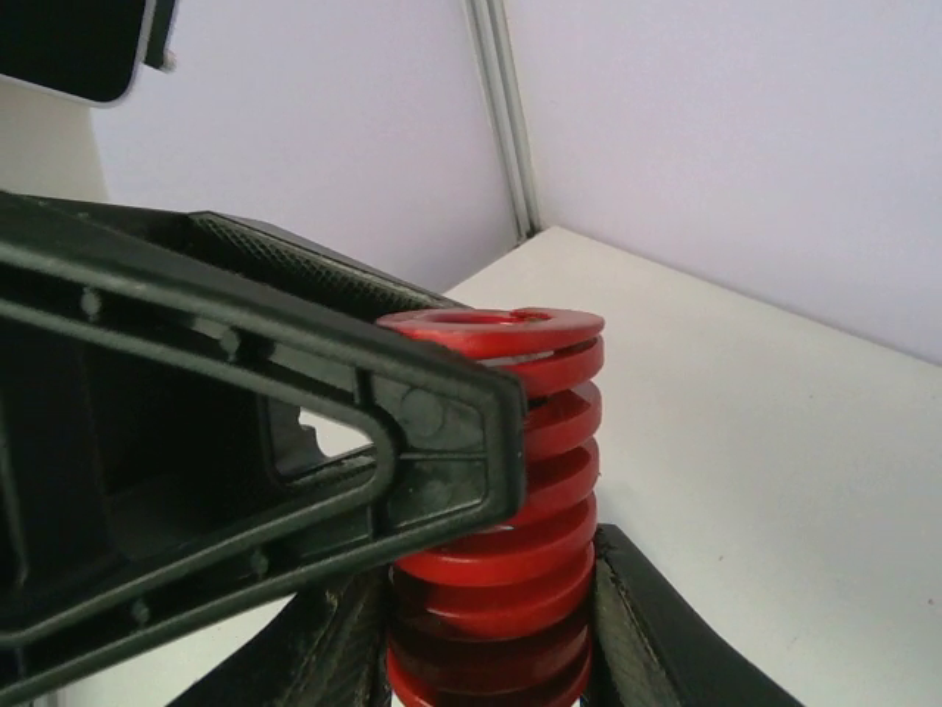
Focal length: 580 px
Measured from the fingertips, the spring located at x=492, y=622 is 2.3 centimeters away.
